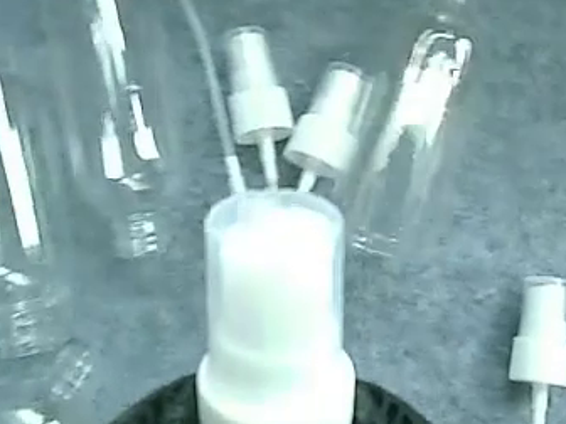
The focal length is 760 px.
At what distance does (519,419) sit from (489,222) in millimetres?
79

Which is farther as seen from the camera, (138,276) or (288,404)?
(138,276)

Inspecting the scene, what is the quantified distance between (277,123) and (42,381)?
13.1 cm

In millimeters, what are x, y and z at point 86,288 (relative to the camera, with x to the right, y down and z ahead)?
(-75, 29, 292)

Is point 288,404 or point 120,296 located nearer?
point 288,404

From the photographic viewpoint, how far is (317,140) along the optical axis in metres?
0.281

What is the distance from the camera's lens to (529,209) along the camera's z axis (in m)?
0.302

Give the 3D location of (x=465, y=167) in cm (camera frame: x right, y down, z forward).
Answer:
(7.3, -1.8, 30.3)

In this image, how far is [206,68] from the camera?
0.305 m

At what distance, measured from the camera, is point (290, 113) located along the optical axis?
0.289m

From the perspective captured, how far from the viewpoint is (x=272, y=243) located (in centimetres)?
9.9

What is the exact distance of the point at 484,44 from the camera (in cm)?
31.0

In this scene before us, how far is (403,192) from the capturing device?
30.1 centimetres

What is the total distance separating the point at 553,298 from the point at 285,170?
113mm

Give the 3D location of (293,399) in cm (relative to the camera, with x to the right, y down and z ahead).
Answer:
(0.2, 2.7, 10.6)

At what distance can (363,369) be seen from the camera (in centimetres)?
29.1

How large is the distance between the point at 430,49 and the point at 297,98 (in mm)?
58

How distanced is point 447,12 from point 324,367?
23.7cm

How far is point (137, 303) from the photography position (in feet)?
0.958

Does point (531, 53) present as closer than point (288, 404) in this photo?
No

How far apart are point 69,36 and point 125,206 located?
0.070 meters
